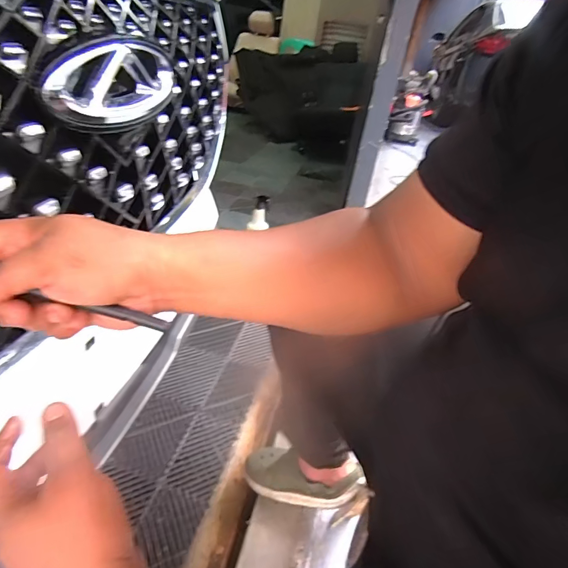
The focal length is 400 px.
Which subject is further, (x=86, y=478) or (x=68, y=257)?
(x=86, y=478)

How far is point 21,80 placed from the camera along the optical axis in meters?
0.278

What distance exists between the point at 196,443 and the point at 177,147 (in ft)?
2.361

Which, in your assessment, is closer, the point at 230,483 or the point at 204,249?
the point at 204,249

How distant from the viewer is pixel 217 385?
116.1 cm

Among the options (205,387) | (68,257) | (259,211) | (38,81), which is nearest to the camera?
(68,257)

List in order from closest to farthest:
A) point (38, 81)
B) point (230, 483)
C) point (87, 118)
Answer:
1. point (38, 81)
2. point (87, 118)
3. point (230, 483)

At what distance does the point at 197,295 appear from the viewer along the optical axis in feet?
0.989

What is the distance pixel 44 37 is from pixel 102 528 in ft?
1.197

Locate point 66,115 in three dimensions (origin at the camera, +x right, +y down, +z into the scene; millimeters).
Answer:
(-190, -148, 323)

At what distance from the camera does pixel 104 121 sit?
36.2cm

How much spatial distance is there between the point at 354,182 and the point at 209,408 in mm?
1362

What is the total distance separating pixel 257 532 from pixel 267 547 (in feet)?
0.104

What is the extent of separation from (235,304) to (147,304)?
0.068 metres

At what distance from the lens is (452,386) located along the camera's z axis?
0.972 ft

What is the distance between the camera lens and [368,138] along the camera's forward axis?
190.5 centimetres

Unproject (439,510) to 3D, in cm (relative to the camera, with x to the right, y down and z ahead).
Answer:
(9.9, 14.5, 28.4)

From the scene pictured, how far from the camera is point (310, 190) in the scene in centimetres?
257.2

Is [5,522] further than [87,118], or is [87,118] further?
[87,118]

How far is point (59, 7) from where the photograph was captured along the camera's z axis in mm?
311

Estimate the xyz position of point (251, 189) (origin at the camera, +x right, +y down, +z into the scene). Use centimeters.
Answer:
(-21.6, -62.0, 254.3)

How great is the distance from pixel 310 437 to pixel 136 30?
29.79 inches

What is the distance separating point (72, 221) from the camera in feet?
0.839
